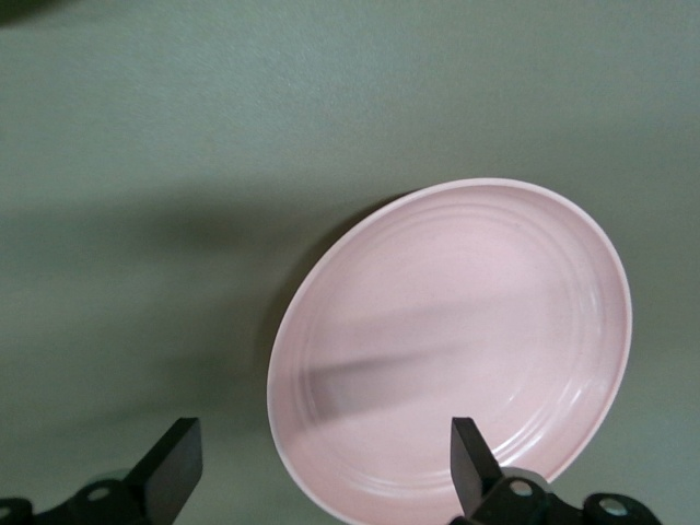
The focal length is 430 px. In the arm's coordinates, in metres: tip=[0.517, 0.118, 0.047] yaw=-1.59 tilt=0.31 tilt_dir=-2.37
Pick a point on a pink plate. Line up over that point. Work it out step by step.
Pink plate: pixel (473, 300)
Going straight down, the gripper lands at: (310, 365)
Offset right in the image ≈ 0.090 m
Offset up in the image ≈ 0.023 m
Image right, in the arm's axes = (cos(yaw), sin(yaw)) = (cos(-1.59), sin(-1.59)) = (-0.019, -1.000)
Image up, in the arm's axes = (-sin(yaw), cos(yaw)) = (1.000, -0.019)
Move = offset right × image right + offset up × image up = 0.090 × (-0.019, -1.000) + 0.023 × (1.000, -0.019) = (0.021, -0.090) m
Target = tip + move = (0.517, 0.118) + (0.021, -0.090) = (0.538, 0.028) m
Distance to move = √(0.021² + (-0.090)²) = 0.092 m
Already lined up (within 0.02 m)? 0.092 ≥ 0.02, so no
